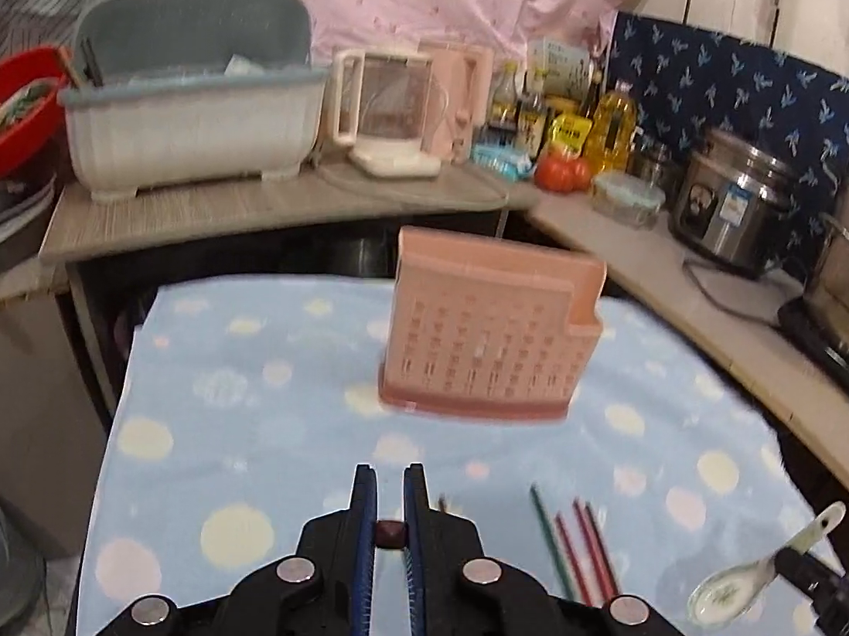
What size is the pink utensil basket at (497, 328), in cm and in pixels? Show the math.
Actual span ≈ 16.0 cm
Edges: (482, 418), (506, 241)
Span in pixels = √((506 - 482)² + (418 - 241)²) = 179 px
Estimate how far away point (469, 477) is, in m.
0.374
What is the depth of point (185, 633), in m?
0.061
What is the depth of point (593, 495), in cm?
36.7
